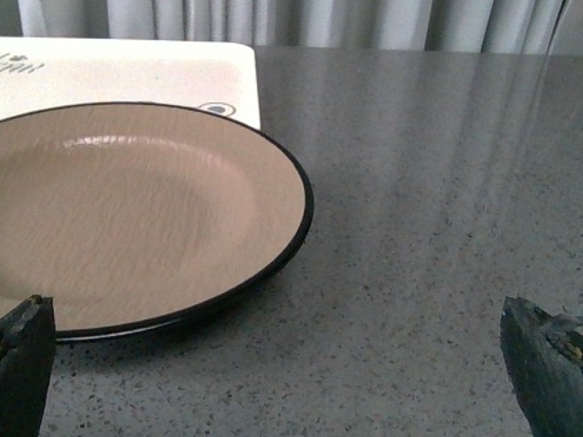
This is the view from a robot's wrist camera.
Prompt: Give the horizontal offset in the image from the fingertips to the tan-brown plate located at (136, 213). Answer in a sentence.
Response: Seen from the wrist camera, the tan-brown plate located at (136, 213) is offset from the fingertips by 5.8 centimetres to the left.

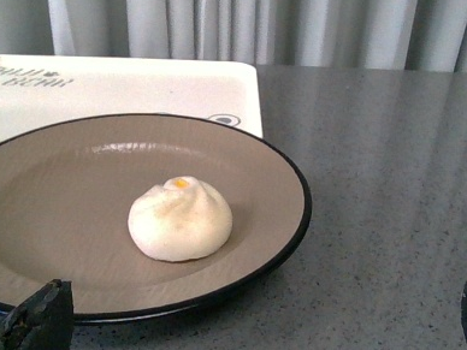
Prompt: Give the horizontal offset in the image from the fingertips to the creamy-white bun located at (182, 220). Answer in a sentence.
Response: Seen from the wrist camera, the creamy-white bun located at (182, 220) is offset from the fingertips by 2.8 centimetres to the left.

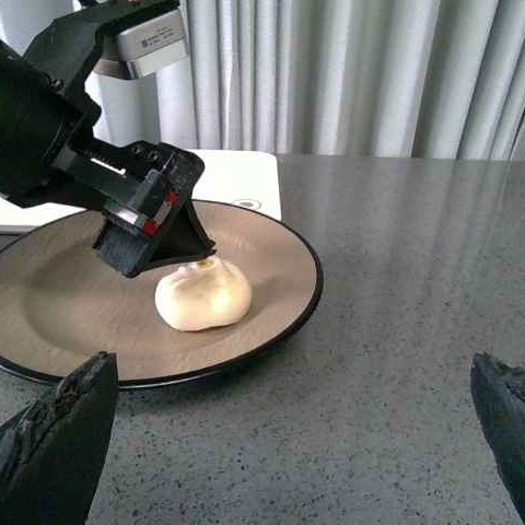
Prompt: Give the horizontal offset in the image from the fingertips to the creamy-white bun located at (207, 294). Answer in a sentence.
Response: Seen from the wrist camera, the creamy-white bun located at (207, 294) is offset from the fingertips by 3.3 centimetres to the left.

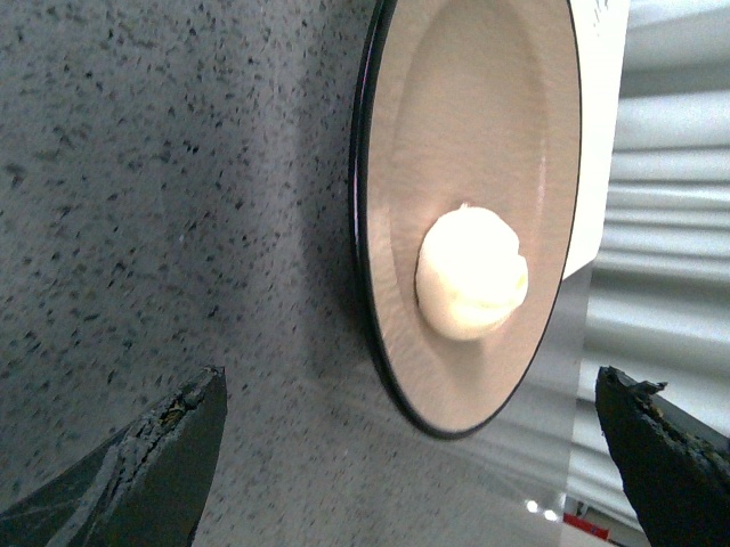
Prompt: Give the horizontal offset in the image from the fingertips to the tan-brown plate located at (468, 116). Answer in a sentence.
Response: Seen from the wrist camera, the tan-brown plate located at (468, 116) is offset from the fingertips by 4.0 centimetres to the right.

